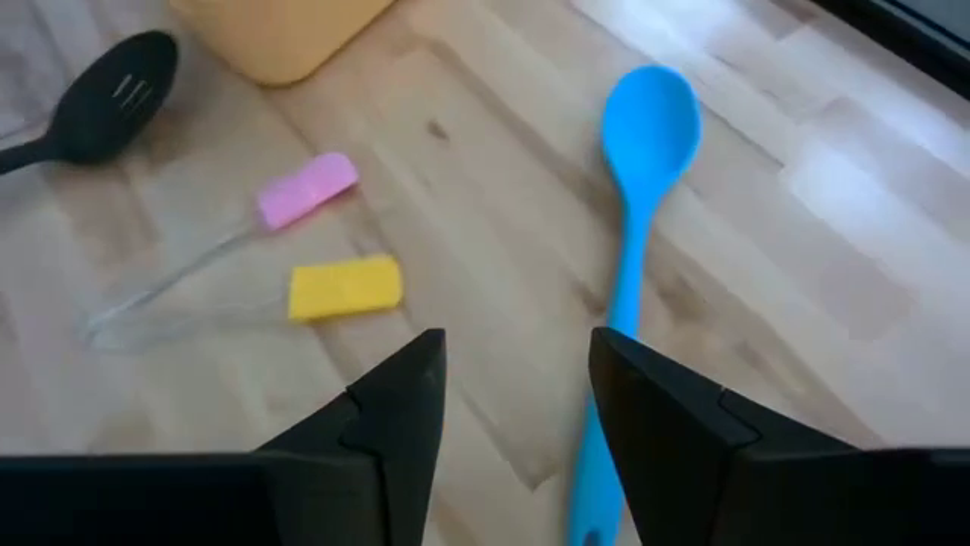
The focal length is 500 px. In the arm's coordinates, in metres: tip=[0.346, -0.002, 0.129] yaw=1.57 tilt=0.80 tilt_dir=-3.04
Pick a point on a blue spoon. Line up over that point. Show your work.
Blue spoon: at (652, 116)
Where the gripper would land: (534, 435)
Gap right in the picture ≈ 0.076 m
Gap up in the picture ≈ 0.179 m
Picture right, in the arm's axes = (cos(yaw), sin(yaw)) = (cos(1.57), sin(1.57)) = (0.001, 1.000)
Picture up, in the arm's axes = (-sin(yaw), cos(yaw)) = (-1.000, 0.001)
Move = gap right × picture right + gap up × picture up = 0.076 × (0.001, 1.000) + 0.179 × (-1.000, 0.001) = (-0.179, 0.076) m
Goal = tip + move = (0.346, -0.002) + (-0.179, 0.076) = (0.167, 0.074) m
Distance to move = √((-0.179)² + 0.076²) = 0.194 m
Lined up before moving (within 0.02 m)? 0.194 ≥ 0.02, so no
